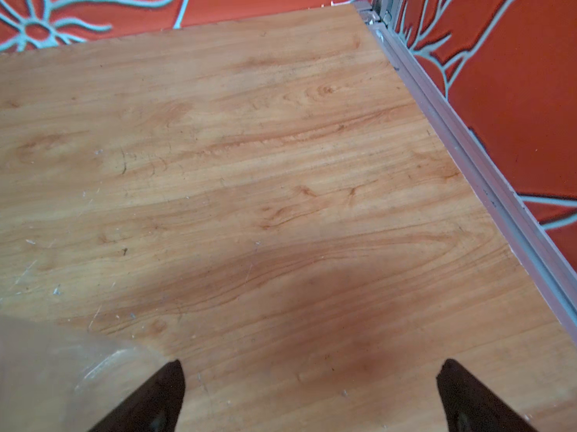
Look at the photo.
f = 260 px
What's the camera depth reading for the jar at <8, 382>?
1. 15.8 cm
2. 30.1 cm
1.
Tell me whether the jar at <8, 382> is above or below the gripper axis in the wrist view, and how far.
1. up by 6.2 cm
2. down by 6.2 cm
2.
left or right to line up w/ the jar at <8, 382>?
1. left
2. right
1.
